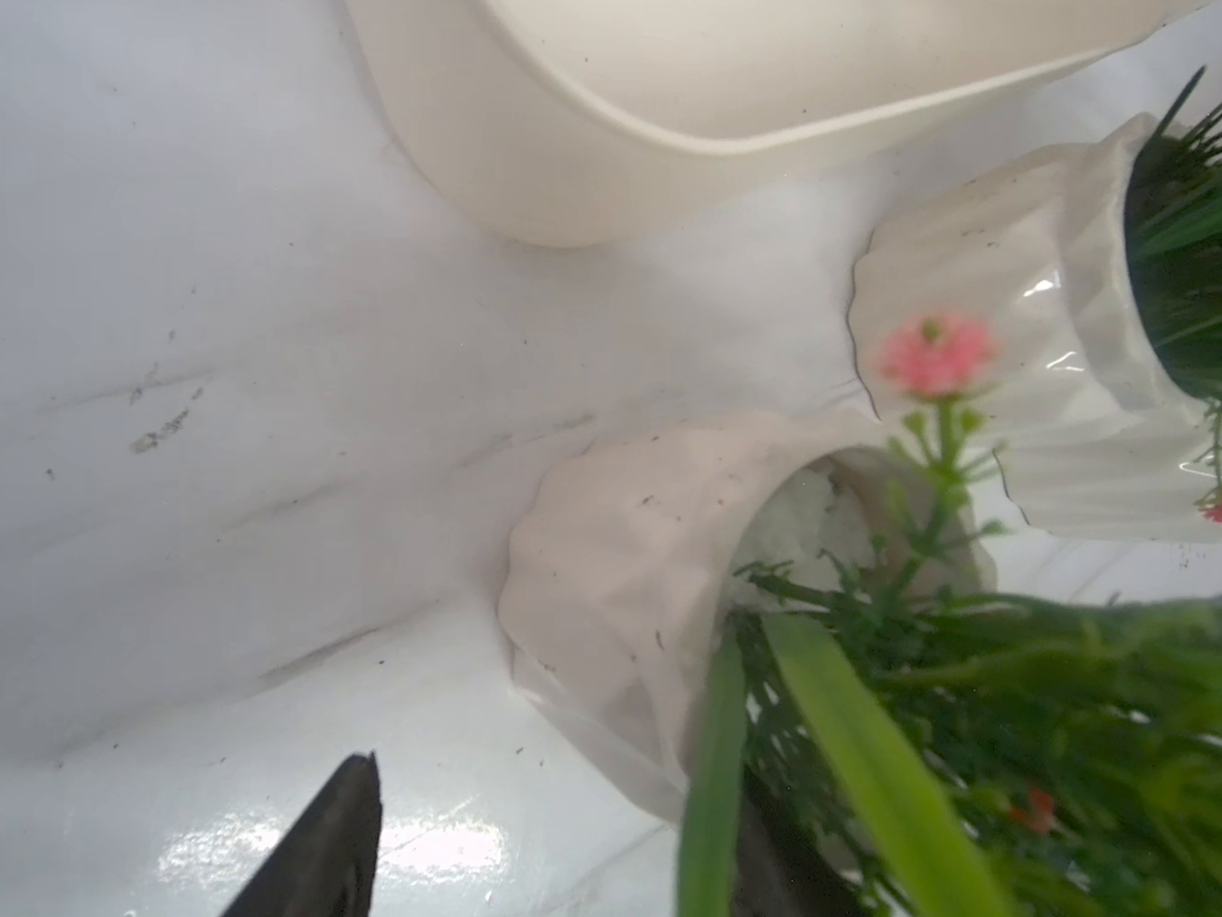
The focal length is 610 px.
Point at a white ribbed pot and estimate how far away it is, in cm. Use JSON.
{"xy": [1010, 251], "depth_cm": 18.0}
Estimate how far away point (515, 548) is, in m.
0.16
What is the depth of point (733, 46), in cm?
21.3
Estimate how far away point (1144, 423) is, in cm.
18.0
